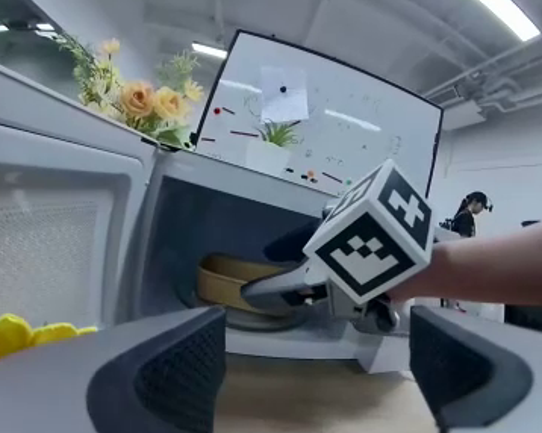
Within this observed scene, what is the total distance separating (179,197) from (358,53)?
12.480 ft

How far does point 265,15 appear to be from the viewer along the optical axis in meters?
2.72

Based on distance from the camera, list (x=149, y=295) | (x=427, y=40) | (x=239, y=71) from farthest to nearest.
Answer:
(x=427, y=40) → (x=239, y=71) → (x=149, y=295)

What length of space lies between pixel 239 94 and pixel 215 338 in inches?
42.97

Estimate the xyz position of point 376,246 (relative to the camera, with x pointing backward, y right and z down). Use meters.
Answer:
(-0.138, 0.068, 0.020)

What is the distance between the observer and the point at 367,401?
0.815 ft

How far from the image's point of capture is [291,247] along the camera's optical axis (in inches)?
10.51

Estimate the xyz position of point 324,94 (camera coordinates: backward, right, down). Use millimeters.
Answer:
(-987, 242, -588)

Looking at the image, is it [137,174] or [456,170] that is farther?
[456,170]

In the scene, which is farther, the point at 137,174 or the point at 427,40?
the point at 427,40

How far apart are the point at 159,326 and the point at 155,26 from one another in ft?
16.56

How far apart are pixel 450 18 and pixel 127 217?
10.865ft

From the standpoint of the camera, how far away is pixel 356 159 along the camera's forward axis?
101.8cm

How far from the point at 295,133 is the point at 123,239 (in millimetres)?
920

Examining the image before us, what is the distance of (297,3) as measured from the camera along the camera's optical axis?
233.1 cm

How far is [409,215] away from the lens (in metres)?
0.14

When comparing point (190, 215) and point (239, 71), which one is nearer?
point (190, 215)

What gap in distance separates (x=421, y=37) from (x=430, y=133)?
2273 mm

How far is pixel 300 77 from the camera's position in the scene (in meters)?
0.98

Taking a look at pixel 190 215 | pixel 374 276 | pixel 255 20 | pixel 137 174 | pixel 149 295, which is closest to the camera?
pixel 374 276

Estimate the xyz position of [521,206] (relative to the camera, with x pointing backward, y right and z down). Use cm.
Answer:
(-186.4, 315.8, -7.2)

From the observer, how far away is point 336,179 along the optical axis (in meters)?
1.02

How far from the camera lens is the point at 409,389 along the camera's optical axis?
268 mm
